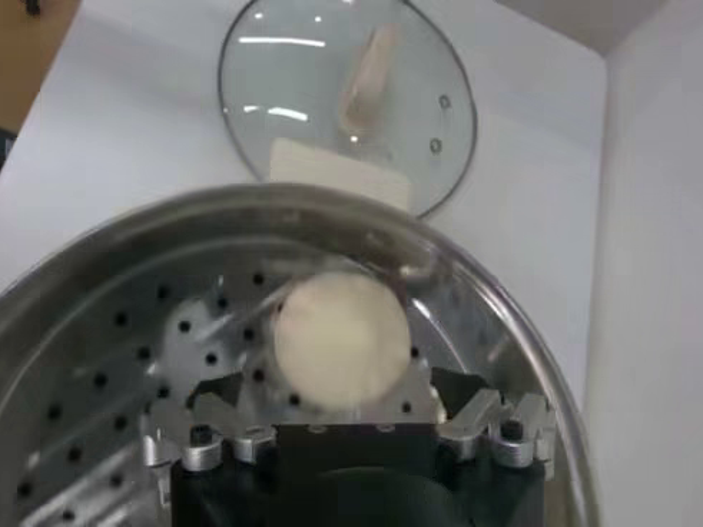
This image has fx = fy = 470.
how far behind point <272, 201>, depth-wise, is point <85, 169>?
Approximately 6.5 inches.
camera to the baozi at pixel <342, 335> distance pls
Approximately 9.5 inches.
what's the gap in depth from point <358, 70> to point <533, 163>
Approximately 4.6 inches.
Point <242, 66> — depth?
Approximately 18.8 inches.
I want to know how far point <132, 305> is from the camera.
Approximately 9.6 inches.
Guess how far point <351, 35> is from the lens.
Approximately 20.8 inches.
